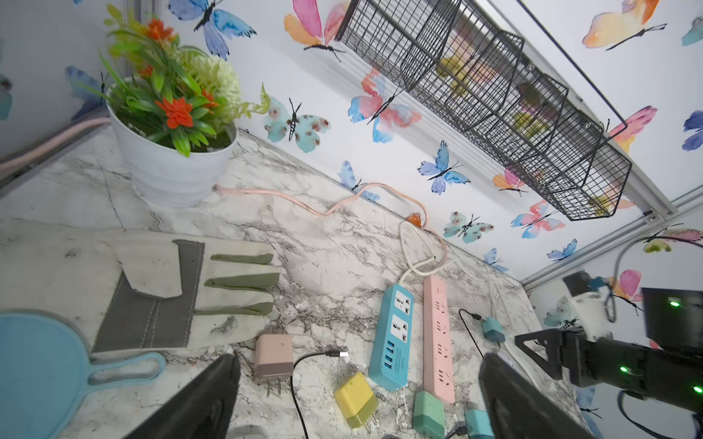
In the approach direction, what's the distance between the fingertips and the pink power strip in cm? A rough figure will do.
Answer: 25
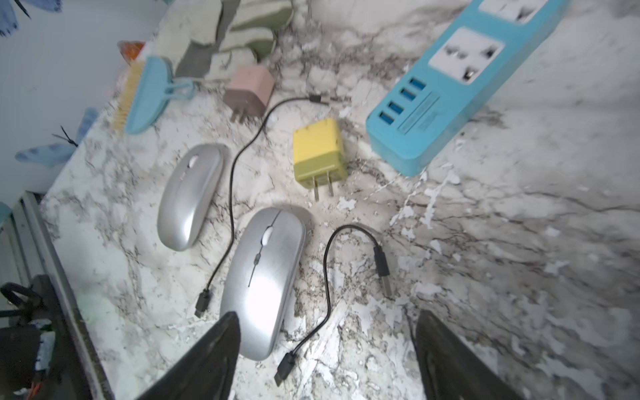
In the approach direction, what's the distance between the fingertips and the pale mouse near (263, 270) in cm? A rough figure will do.
Answer: 7
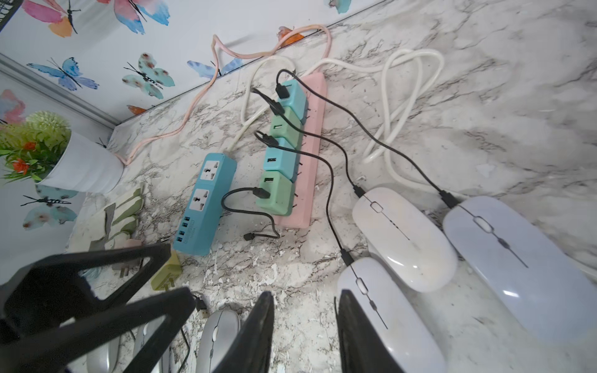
In the approach direction, what's the distance between the fingertips and the white mouse near (407, 240) in cm? A rough figure will do.
Answer: 9
